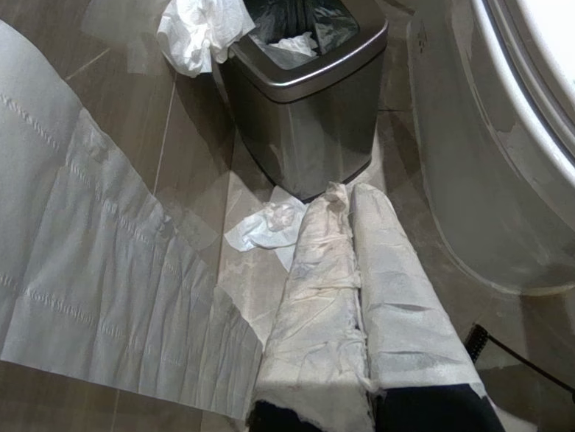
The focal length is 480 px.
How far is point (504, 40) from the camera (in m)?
0.36
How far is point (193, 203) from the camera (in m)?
0.63
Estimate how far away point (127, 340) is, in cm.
23.9
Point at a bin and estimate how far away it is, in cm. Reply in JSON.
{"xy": [302, 99], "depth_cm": 53.4}
